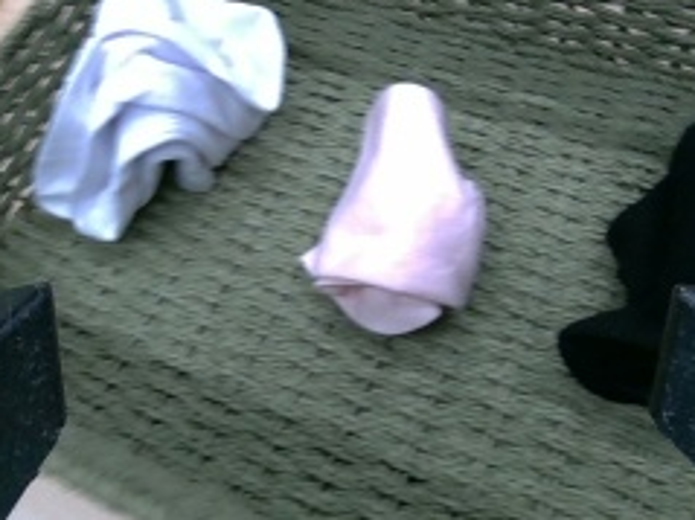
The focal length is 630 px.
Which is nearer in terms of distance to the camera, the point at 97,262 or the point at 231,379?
the point at 231,379

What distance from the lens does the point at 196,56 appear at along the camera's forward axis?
0.26m

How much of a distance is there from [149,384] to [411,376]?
0.355ft

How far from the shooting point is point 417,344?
25.9 cm

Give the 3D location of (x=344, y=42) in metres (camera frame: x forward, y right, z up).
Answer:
(0.330, -0.002, 0.113)

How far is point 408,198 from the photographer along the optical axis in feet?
0.77

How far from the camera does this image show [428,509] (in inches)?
9.20

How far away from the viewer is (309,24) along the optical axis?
1.106 ft

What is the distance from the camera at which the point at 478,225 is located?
24.1 cm

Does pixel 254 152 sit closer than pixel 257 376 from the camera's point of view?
No

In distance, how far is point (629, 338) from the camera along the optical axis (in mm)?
215

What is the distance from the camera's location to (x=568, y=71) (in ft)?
1.03

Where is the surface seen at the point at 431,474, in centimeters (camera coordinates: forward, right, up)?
(23.7, 3.1, -8.0)

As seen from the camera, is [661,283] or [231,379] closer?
[661,283]

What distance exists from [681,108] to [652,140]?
2.3 cm

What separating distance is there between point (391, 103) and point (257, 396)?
0.417 ft

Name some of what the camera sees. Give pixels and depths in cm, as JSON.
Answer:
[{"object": "pink sock", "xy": [405, 210], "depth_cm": 23.4}, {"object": "white sock", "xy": [158, 94], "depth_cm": 24.6}]

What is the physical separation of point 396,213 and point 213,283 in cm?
9.3
